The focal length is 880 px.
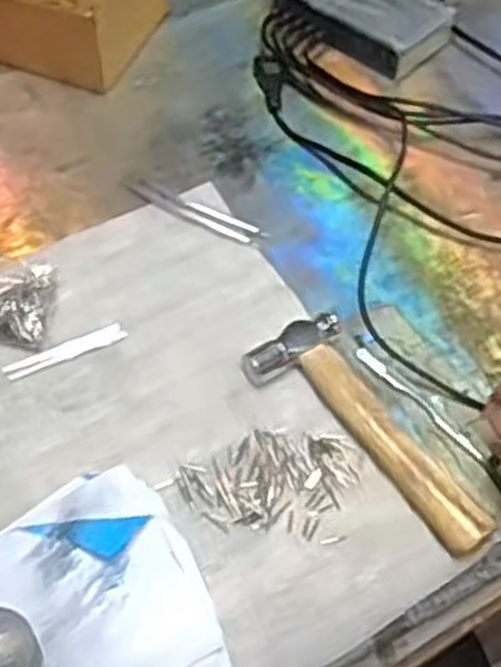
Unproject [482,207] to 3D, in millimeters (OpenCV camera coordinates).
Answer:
(154, -84, 584)

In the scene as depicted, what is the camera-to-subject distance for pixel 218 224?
1.866ft

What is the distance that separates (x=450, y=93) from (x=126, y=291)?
0.290 metres

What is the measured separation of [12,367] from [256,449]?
0.483 ft

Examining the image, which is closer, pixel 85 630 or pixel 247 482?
pixel 85 630

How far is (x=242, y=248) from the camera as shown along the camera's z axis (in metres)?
0.556

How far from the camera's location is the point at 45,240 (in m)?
0.551

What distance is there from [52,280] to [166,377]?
0.096 meters

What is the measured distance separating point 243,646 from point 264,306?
19.8 cm

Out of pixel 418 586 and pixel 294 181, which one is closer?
pixel 418 586

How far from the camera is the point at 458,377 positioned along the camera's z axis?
511 mm

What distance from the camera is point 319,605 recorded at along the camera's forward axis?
0.434 meters

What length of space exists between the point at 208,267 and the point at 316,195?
0.092 metres

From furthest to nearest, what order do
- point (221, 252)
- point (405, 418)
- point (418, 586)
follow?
point (221, 252) → point (405, 418) → point (418, 586)

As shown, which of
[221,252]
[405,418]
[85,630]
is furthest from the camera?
[221,252]

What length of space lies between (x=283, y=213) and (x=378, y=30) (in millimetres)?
175

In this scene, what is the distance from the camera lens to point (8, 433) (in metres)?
0.485

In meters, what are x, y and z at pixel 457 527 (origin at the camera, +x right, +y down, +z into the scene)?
(0.102, 0.096, 0.446)

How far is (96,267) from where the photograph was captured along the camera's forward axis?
21.36 inches

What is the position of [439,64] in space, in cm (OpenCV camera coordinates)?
(14.2, -20.2, 65.6)

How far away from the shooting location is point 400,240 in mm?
562

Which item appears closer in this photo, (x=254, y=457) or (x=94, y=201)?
(x=254, y=457)

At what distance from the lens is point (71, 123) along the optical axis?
0.607m
